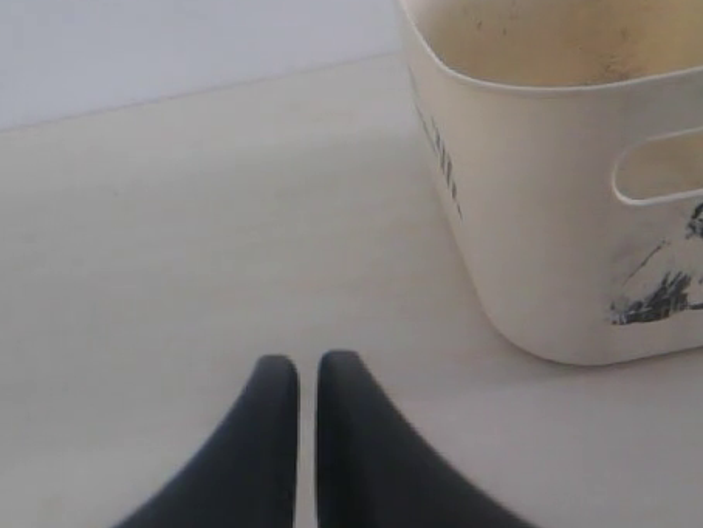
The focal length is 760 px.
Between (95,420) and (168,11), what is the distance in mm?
394

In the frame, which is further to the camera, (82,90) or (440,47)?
(82,90)

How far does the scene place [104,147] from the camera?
2.086 feet

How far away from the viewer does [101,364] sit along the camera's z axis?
41.9 cm

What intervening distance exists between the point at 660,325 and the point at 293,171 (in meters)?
0.291

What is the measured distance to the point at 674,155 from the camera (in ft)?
1.534

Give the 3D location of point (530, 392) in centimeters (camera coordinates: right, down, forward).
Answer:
(7.9, 5.7, 34.8)

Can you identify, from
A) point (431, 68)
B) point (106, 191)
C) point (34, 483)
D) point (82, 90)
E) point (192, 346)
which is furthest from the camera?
point (82, 90)

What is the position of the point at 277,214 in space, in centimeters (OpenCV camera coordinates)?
(-4.9, -3.3, 50.5)

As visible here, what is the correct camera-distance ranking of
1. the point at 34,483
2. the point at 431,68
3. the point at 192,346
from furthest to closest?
the point at 192,346, the point at 34,483, the point at 431,68

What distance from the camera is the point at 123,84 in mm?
681

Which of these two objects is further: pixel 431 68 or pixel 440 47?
pixel 440 47

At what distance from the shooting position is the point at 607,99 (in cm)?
25.5

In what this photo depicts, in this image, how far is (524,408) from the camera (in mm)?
342

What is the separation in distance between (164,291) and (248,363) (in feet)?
0.302

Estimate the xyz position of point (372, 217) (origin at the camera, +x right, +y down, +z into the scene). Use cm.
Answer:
(1.3, -2.9, 48.2)

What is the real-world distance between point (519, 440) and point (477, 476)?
24mm

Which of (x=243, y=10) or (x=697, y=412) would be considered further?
(x=243, y=10)

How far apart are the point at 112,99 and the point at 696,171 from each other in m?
0.491

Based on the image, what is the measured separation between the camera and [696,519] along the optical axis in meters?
0.289

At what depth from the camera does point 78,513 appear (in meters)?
0.342

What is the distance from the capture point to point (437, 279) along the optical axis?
423 millimetres

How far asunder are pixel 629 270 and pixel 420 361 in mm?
112
